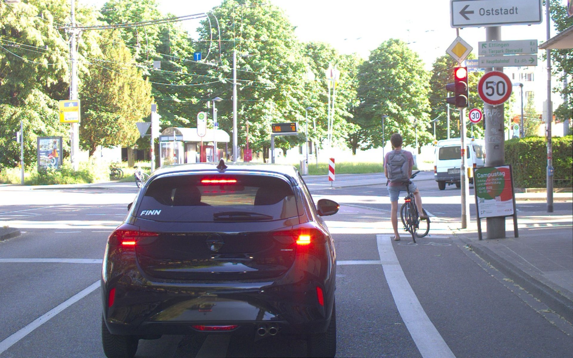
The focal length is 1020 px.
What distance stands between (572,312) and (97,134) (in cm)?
5722

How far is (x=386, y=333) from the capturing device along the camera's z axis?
345 inches

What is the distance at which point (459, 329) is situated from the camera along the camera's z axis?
29.5ft

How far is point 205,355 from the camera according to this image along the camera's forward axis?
749 centimetres

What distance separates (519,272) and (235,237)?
637 centimetres

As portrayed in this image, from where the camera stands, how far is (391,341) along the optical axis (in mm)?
8431

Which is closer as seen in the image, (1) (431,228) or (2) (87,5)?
(1) (431,228)

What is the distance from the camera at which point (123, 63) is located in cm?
6317

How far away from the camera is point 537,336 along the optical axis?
866cm

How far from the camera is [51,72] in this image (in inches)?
2364

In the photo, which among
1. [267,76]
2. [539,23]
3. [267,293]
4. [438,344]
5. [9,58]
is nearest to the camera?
[267,293]

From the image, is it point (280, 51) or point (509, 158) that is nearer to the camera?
point (509, 158)

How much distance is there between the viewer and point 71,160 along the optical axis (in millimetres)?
56248

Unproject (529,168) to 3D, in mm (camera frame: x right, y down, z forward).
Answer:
(8805, -237, 36807)

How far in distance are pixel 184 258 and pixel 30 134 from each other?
168ft

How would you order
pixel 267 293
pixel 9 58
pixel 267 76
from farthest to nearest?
1. pixel 267 76
2. pixel 9 58
3. pixel 267 293

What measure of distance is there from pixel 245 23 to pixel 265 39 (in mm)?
2007

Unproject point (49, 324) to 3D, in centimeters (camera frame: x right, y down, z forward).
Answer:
(-209, 131, 908)

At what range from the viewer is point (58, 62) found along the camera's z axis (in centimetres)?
5966

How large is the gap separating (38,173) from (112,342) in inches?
2129

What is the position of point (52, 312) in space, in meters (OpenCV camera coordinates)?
(-2.22, 1.31, 9.78)

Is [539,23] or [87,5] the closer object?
[539,23]

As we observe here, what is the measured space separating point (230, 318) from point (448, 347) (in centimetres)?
215
